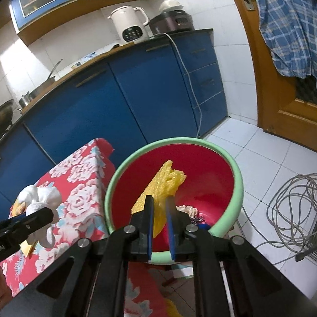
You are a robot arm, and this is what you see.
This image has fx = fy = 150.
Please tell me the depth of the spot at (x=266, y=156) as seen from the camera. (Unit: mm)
774 millimetres
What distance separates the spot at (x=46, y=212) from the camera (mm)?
124 millimetres
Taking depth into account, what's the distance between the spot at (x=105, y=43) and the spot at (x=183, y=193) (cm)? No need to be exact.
120 centimetres
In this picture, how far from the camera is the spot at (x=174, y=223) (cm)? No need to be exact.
8 centimetres
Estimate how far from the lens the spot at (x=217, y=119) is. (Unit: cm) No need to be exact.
112 centimetres
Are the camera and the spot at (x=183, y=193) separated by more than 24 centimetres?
yes
